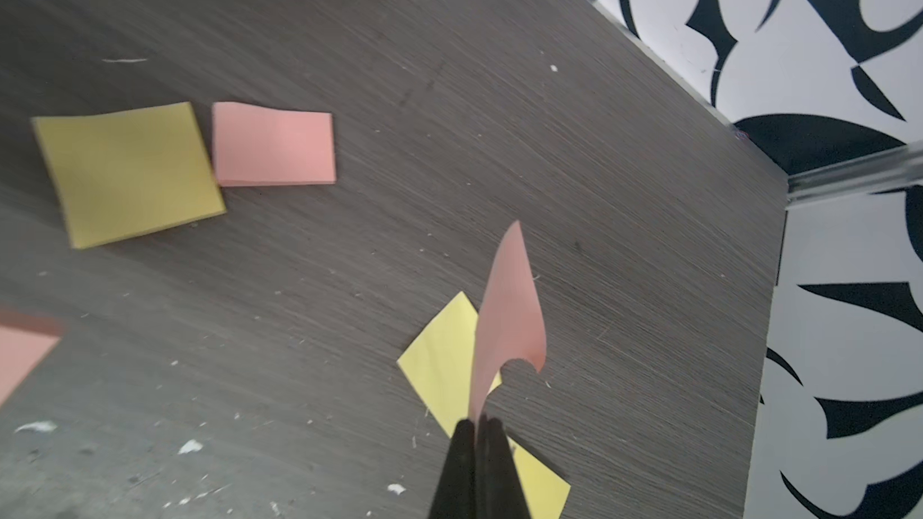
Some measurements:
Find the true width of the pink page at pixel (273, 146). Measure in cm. 5.1 centimeters.
